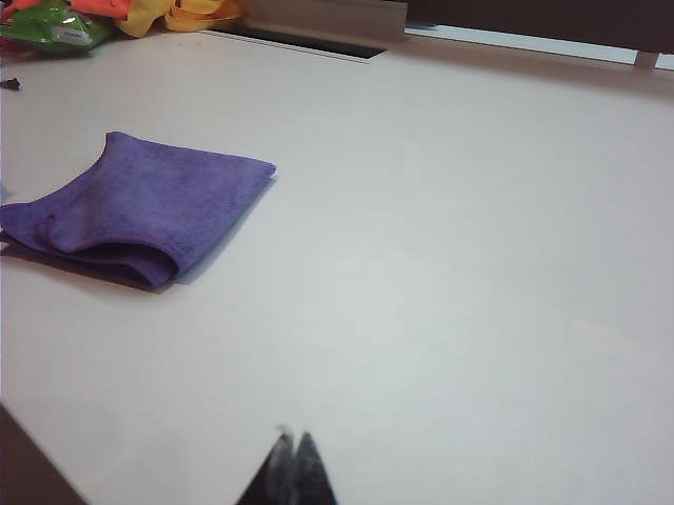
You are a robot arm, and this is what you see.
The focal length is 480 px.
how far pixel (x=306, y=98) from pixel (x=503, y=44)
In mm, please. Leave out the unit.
321
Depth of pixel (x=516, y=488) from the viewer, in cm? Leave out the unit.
20
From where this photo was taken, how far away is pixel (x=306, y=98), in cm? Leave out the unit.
56
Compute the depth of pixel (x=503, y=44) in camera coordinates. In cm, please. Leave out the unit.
69
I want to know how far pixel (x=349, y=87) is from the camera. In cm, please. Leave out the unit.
58
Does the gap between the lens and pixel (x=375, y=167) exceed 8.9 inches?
yes
